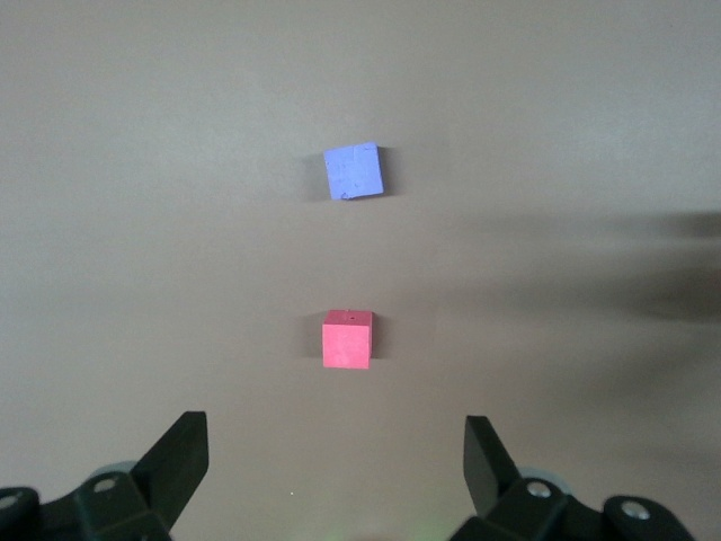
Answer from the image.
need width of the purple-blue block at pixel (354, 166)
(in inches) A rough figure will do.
2
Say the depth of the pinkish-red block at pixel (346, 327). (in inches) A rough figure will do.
22
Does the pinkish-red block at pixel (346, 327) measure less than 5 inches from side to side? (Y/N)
Y
